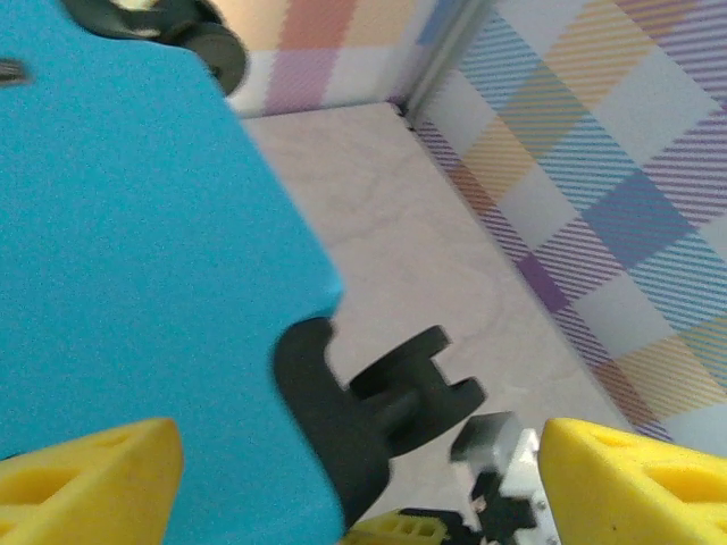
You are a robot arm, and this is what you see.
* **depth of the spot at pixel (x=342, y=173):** 0.54 meters
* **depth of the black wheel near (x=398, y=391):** 0.19 meters
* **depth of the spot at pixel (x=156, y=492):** 0.08 meters
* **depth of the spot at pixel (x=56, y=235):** 0.15 meters
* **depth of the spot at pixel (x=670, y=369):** 0.53 meters
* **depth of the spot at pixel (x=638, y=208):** 0.50 meters
